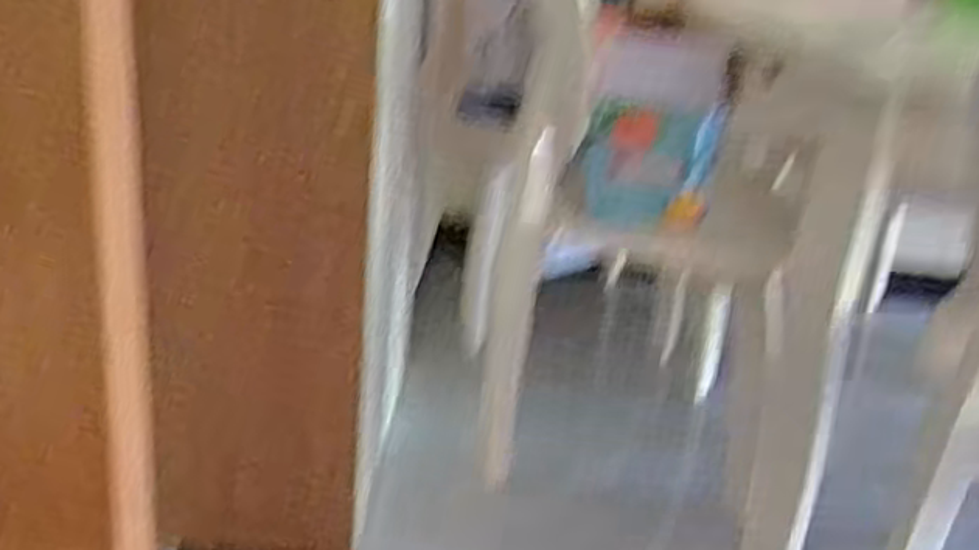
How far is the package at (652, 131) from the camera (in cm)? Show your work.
Edge pixels: (678, 37), (631, 228)
Real size ≈ 27.2 cm
Size in the image = √((678 - 631)² + (228 - 37)²) = 197 px
Focal length ≈ 1050 px
Distance from the camera = focal length × real size / size in the image = 1050 × 27.2 / 197 = 145.0 cm
